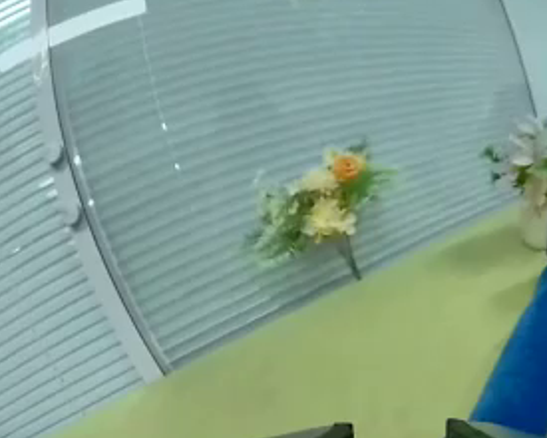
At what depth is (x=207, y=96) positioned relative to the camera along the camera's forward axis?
52.4 centimetres

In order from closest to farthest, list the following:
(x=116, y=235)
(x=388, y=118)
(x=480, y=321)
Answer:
(x=480, y=321)
(x=116, y=235)
(x=388, y=118)

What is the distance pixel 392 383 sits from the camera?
0.704ft

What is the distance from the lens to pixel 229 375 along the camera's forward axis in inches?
14.31

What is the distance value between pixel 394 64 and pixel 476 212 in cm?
38.0

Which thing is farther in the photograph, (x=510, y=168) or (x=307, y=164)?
(x=307, y=164)

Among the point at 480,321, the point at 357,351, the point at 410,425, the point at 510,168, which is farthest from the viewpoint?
the point at 510,168

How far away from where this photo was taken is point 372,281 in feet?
1.570

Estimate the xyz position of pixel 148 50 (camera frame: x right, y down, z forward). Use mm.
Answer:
(-222, -279, 511)

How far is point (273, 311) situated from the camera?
52.3 cm

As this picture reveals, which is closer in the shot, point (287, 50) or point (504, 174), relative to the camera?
point (504, 174)

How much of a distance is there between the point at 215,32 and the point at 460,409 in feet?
2.085

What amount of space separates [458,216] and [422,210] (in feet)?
0.333

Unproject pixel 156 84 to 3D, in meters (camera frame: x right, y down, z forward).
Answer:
(-0.200, -0.219, 0.512)

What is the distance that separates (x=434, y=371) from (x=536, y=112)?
2.871 ft

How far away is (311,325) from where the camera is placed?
16.20 inches

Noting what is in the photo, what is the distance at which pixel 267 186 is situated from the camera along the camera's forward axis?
1.740ft

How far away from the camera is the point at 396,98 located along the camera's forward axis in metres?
0.574

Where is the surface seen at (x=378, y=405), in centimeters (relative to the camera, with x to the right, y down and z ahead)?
(7.4, 14.6, 19.7)

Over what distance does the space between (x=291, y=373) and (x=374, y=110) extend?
0.497 m

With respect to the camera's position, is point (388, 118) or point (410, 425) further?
point (388, 118)

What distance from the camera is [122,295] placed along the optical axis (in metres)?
0.487

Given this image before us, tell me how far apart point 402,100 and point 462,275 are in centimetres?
39.9
